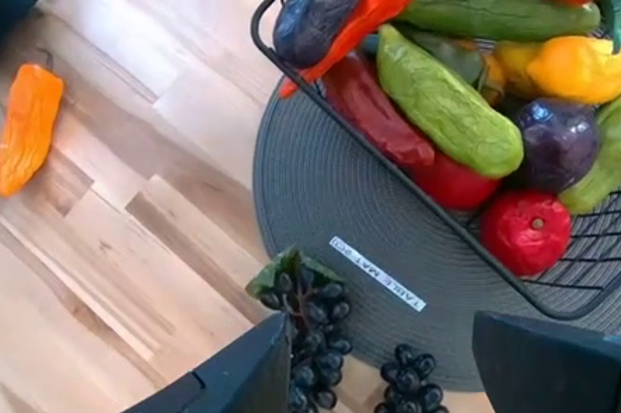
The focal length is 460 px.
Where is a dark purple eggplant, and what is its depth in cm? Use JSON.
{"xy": [555, 121], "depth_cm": 30.4}
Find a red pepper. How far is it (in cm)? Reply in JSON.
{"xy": [524, 231], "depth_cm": 33.1}
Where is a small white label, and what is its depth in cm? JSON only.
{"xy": [338, 244], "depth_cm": 40.2}
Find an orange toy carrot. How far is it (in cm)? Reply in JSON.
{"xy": [359, 23], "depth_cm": 30.0}
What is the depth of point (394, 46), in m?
0.304
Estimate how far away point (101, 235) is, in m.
0.421
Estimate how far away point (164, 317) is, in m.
0.407
